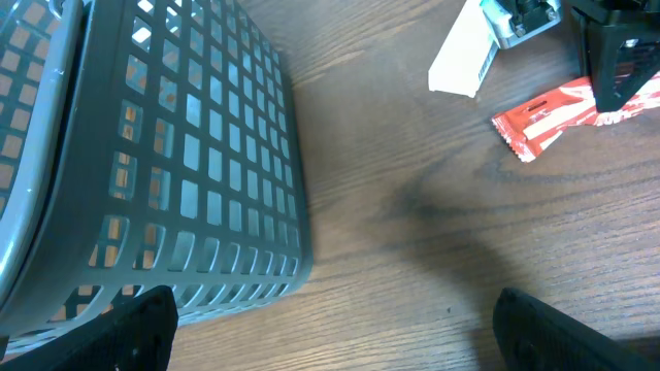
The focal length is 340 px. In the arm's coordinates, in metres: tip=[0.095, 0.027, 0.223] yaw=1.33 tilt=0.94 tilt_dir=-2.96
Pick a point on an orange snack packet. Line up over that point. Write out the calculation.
Orange snack packet: pixel (532, 124)
Going straight down, the gripper lands at: (464, 311)
Gap right in the picture ~ 0.080 m
Gap up in the picture ~ 0.153 m
Picture right, in the arm's axes = (cos(yaw), sin(yaw)) = (cos(1.33), sin(1.33)) = (0.238, 0.971)
Picture up, in the arm's axes = (-sin(yaw), cos(yaw)) = (-0.971, 0.238)
Move = gap right * picture right + gap up * picture up = 0.080 * (0.238, 0.971) + 0.153 * (-0.971, 0.238) = (-0.130, 0.114) m
Target = tip + move = (0.095, 0.027) + (-0.130, 0.114) = (-0.035, 0.141) m
Length of the move = sqrt((-0.130)**2 + 0.114**2) = 0.173 m
Lined up before the move (within 0.02 m)? 0.173 >= 0.02, so no
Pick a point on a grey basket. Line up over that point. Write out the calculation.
Grey basket: pixel (166, 196)
Going straight down, the gripper lands at: (464, 311)
Gap right in the picture ~ -0.133 m
Gap up in the picture ~ 0.063 m
Picture right, in the arm's axes = (cos(yaw), sin(yaw)) = (cos(1.33), sin(1.33)) = (0.238, 0.971)
Picture up, in the arm's axes = (-sin(yaw), cos(yaw)) = (-0.971, 0.238)
Move = gap right * picture right + gap up * picture up = -0.133 * (0.238, 0.971) + 0.063 * (-0.971, 0.238) = (-0.093, -0.114) m
Target = tip + move = (0.095, 0.027) + (-0.093, -0.114) = (0.002, -0.087) m
Length of the move = sqrt((-0.093)**2 + (-0.114)**2) = 0.147 m
Lined up before the move (within 0.02 m)? 0.147 >= 0.02, so no
